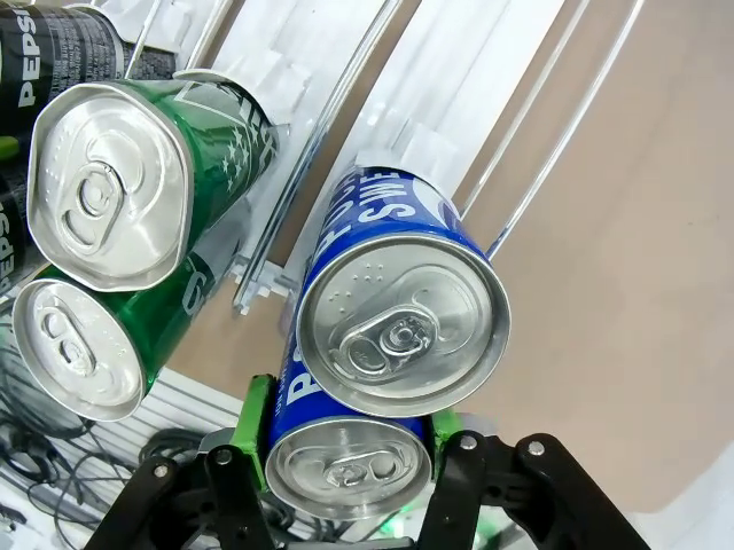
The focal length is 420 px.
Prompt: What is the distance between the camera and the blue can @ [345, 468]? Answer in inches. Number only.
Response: 4.5

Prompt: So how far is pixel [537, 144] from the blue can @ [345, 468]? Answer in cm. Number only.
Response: 19.3

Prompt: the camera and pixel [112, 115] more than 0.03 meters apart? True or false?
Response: true

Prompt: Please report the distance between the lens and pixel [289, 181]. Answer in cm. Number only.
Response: 21.2

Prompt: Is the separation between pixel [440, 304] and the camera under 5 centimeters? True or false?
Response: false

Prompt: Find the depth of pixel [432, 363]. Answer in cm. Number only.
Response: 9.3

